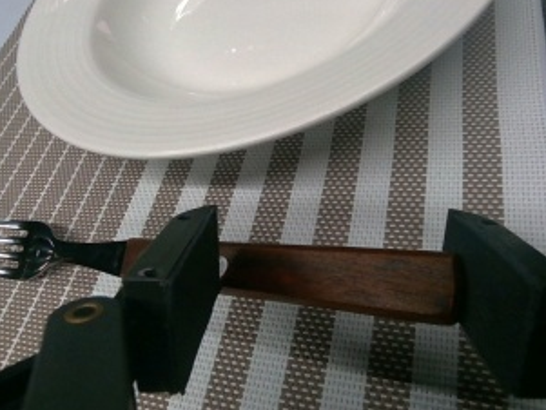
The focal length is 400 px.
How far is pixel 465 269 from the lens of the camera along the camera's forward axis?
8.0 cm

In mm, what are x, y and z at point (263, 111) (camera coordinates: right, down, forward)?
(-3, -28, 120)

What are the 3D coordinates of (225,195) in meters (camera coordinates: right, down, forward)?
(-0.018, -0.004, 0.152)

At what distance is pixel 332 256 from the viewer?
88 mm

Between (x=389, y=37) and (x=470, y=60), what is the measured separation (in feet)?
0.145

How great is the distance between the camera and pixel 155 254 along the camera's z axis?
2.99 inches

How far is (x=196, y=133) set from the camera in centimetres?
12.2

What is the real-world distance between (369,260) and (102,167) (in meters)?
0.139

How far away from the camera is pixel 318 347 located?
0.374 feet

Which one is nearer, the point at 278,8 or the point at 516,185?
the point at 516,185

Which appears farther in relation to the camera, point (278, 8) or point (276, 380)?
point (278, 8)

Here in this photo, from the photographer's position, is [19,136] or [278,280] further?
[19,136]

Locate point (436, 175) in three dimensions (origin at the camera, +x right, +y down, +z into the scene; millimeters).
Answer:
(55, -10, 129)

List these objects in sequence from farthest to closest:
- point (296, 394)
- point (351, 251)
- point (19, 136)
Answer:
point (19, 136), point (296, 394), point (351, 251)

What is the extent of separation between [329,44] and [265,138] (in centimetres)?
7.6

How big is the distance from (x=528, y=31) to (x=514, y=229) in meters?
0.085

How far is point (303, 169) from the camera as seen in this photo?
14.6 centimetres

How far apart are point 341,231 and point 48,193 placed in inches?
5.37

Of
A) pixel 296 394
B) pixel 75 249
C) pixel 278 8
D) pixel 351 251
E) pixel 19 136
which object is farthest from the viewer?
pixel 19 136

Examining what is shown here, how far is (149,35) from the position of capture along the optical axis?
0.661 ft

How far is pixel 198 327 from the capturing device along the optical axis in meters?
0.081

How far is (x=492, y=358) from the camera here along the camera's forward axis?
0.071m

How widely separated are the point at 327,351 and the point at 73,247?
0.100m
